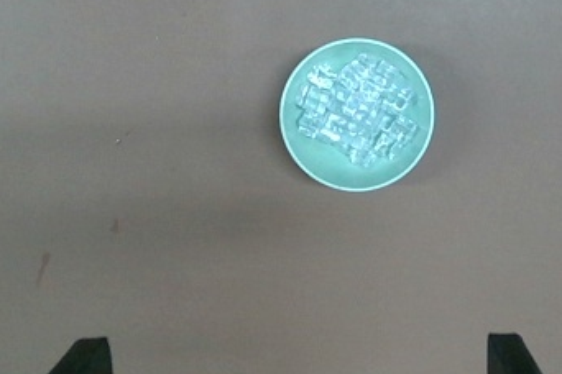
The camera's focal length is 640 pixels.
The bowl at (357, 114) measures 14 cm across.
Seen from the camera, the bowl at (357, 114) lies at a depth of 58 cm.
